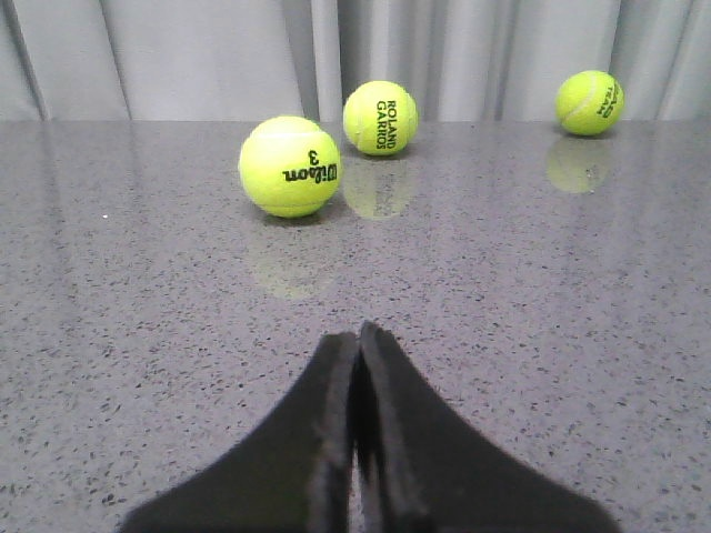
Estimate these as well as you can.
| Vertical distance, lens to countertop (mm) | 152 |
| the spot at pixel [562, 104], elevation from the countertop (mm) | 33 |
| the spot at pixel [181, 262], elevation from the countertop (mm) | 0 |
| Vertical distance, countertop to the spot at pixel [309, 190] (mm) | 28 |
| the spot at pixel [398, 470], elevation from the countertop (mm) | 96 |
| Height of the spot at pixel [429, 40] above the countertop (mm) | 84 |
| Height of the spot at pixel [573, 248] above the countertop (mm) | 0 |
